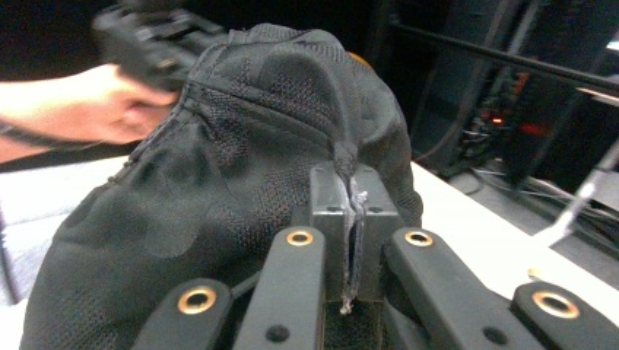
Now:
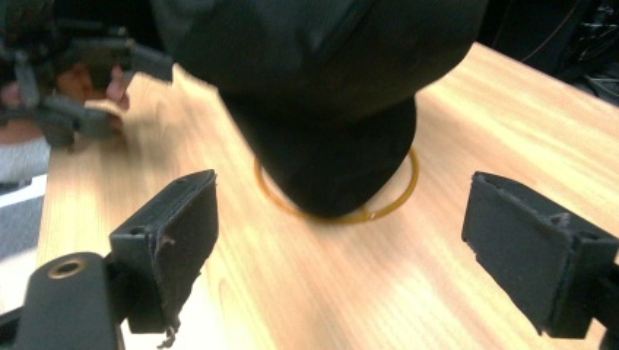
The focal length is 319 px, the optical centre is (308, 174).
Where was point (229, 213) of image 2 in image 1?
hidden
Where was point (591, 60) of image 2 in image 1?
[476, 157]
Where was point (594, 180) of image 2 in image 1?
[454, 242]
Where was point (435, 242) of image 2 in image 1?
hidden
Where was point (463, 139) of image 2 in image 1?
hidden
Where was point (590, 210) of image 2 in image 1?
hidden
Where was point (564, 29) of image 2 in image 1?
[453, 134]
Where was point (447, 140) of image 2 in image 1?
hidden
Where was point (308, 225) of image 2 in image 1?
hidden
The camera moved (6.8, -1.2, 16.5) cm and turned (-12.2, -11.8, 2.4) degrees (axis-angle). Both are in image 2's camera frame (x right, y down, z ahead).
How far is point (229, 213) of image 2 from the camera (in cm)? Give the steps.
Same point in image 1: hidden, so can't triangulate
Estimated depth ≈ 27.4 cm
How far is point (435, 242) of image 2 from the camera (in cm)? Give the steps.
Same point in image 1: hidden, so can't triangulate
Estimated depth ≈ 25.0 cm
